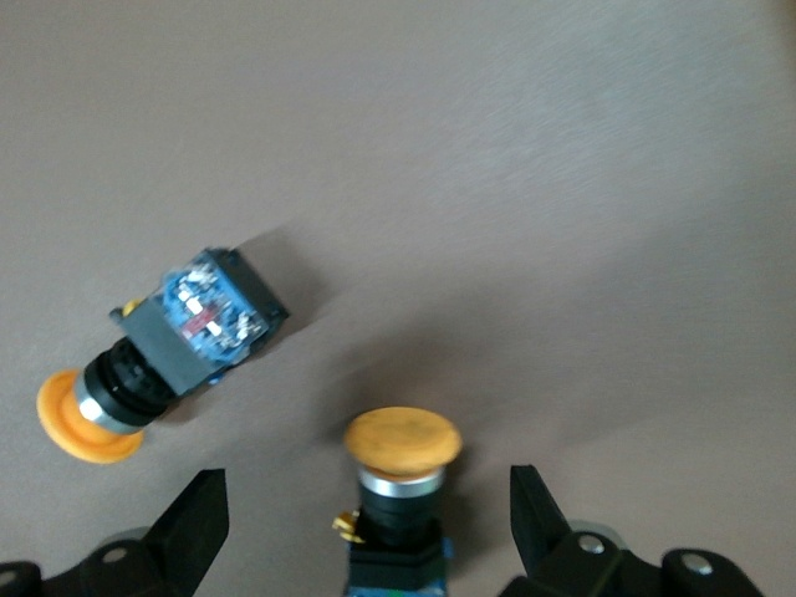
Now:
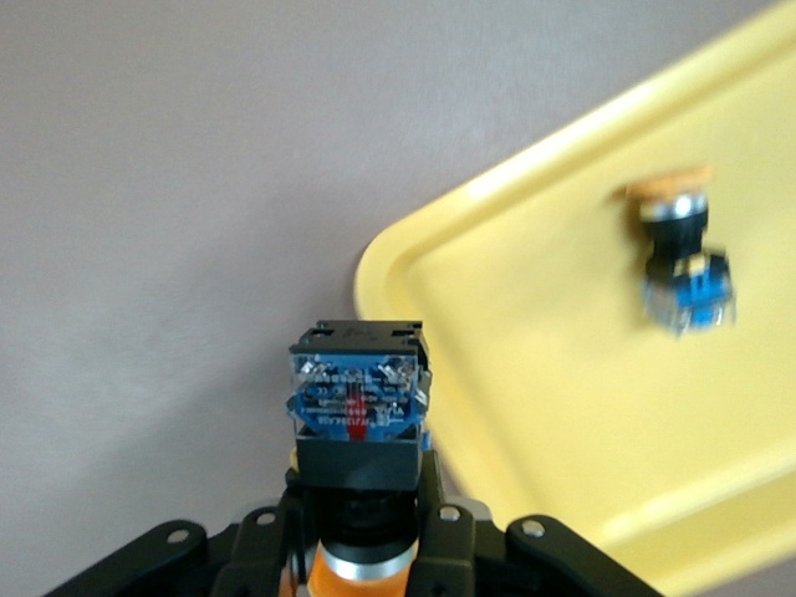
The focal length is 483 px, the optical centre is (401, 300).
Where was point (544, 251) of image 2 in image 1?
out of view
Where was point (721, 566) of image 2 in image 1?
out of view
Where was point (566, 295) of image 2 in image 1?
out of view
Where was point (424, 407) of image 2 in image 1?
moved
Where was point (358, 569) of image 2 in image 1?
moved
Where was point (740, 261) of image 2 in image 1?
out of view
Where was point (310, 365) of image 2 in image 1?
moved
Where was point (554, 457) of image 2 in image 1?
out of view
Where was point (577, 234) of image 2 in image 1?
out of view
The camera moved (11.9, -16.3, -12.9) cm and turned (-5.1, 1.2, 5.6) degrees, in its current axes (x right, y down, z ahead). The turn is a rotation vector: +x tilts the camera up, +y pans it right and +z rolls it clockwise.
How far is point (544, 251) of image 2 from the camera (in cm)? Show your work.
Match in image 1: out of view, so can't triangulate
Depth ≈ 25.7 cm
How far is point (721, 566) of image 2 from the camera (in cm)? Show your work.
Match in image 1: out of view, so can't triangulate
Depth ≈ 26.8 cm
